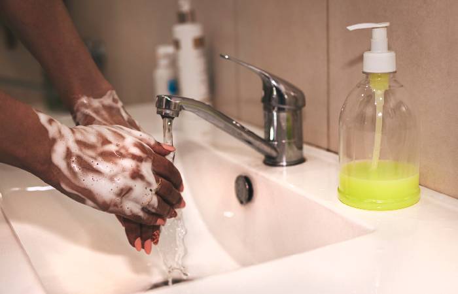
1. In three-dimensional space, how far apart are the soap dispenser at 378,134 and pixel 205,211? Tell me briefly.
Looks like 310 mm.
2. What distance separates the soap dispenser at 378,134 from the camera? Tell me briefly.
About 836 mm from the camera.
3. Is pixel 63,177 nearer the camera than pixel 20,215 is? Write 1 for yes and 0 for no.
1
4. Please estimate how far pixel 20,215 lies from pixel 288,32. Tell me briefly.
About 398 mm.
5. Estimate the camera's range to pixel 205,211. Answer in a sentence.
That's 1073 mm.
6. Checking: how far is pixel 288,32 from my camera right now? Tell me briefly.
Somewhere near 1078 mm.
